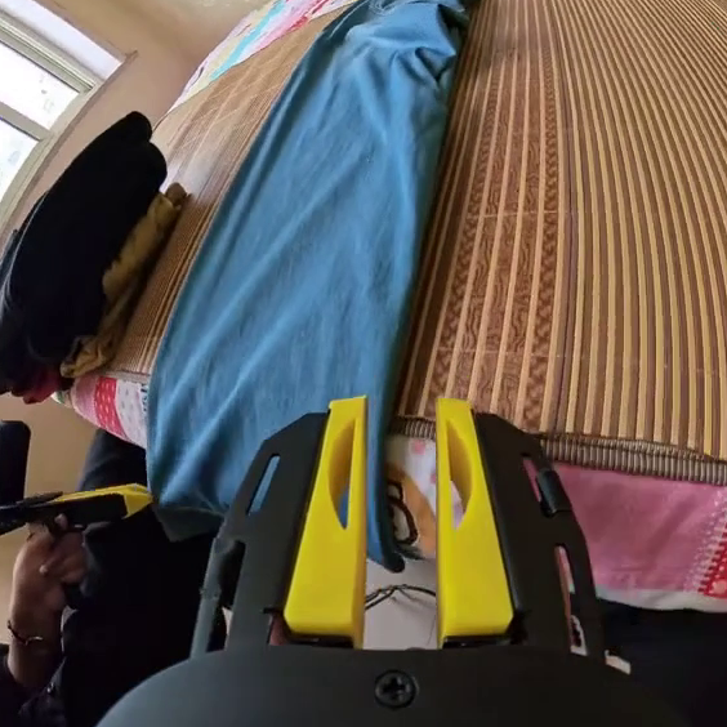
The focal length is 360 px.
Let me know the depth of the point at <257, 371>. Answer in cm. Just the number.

30.0

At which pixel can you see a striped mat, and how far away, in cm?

<679, 205>, 17.8 centimetres

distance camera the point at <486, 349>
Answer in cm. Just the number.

21.6

